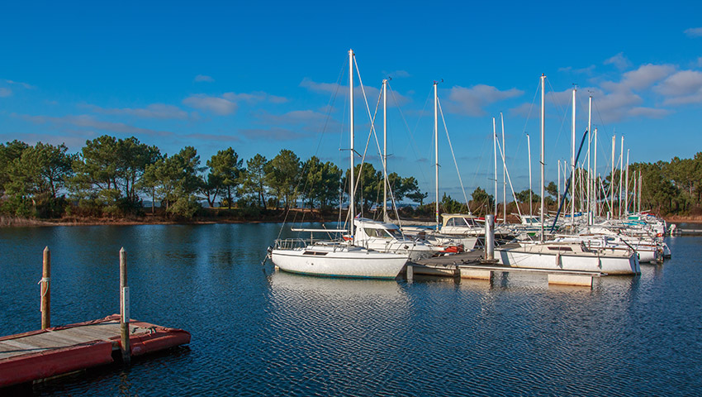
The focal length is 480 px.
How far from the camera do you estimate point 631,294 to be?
82.4 feet

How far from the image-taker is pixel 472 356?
50.6 ft

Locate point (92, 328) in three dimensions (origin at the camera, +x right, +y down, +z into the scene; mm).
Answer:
(-8232, 4149, 15469)

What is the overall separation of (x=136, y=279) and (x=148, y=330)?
572 inches

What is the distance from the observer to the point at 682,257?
137ft

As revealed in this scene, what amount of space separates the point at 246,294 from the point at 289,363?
10.9 m

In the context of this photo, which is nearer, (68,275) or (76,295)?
(76,295)

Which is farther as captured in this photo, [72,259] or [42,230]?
[42,230]

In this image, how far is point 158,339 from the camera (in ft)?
49.8

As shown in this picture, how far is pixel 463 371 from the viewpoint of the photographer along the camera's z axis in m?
14.1

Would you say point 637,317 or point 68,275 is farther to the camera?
point 68,275

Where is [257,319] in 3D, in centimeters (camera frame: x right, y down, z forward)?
(-384, 495, 1986)

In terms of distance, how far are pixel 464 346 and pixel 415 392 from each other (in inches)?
167

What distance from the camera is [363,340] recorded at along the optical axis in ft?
55.8

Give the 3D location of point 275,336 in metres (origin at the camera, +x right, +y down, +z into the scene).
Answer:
(-2.73, 4.97, 17.52)

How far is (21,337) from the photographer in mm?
14203

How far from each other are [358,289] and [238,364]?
38.0 ft

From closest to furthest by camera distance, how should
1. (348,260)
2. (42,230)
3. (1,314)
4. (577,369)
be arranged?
(577,369) < (1,314) < (348,260) < (42,230)

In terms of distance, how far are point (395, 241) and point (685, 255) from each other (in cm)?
2859

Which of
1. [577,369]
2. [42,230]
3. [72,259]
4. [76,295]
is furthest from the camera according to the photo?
[42,230]

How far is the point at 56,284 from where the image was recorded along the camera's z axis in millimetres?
26344

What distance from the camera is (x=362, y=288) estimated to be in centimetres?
2612

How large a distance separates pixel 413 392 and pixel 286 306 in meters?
10.4
